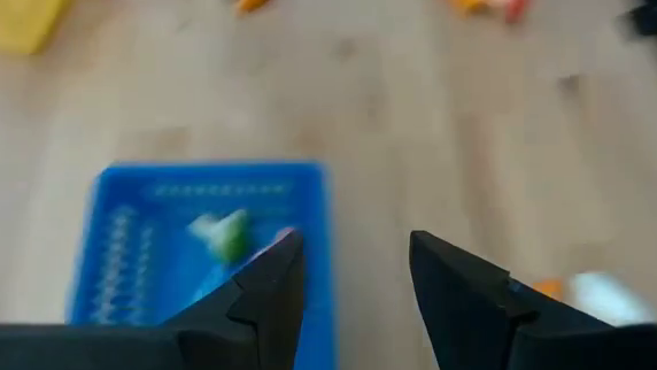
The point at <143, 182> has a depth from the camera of 7 inches.
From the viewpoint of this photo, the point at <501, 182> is 10 inches away.
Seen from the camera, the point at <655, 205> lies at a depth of 10 inches.
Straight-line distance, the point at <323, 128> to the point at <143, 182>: 5 inches.
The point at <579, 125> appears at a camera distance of 11 inches.
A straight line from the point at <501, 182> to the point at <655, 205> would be 4 inches long.
